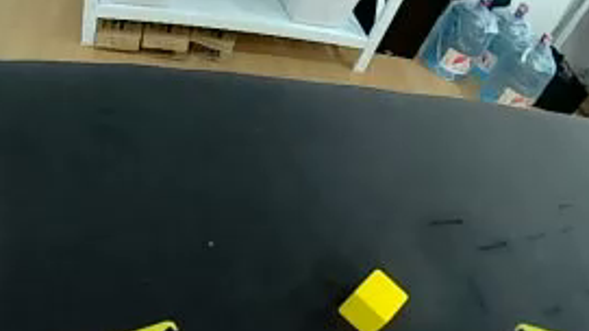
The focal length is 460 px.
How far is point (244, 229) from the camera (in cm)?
32.4
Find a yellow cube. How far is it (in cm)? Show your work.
Location: (379, 297)
Edge pixels: (352, 325), (394, 283)
Size in pixels = √((394 − 352)² + (325 − 283)²) = 59 px
True size ≈ 4.1 cm
Distance = focal length × true size ÷ size in pixels = 460 × 4.1 ÷ 59 = 32.0 cm
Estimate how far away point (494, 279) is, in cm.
39.4
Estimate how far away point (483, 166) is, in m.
0.507
